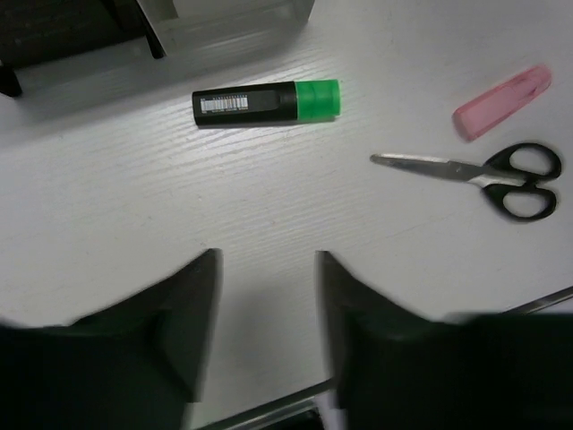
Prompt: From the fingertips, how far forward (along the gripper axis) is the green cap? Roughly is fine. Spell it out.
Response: one hundred forty millimetres

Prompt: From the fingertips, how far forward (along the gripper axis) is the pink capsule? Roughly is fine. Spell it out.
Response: one hundred sixty millimetres

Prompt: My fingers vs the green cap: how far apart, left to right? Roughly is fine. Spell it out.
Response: right thirty-two millimetres

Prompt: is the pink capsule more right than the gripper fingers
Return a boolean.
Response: true

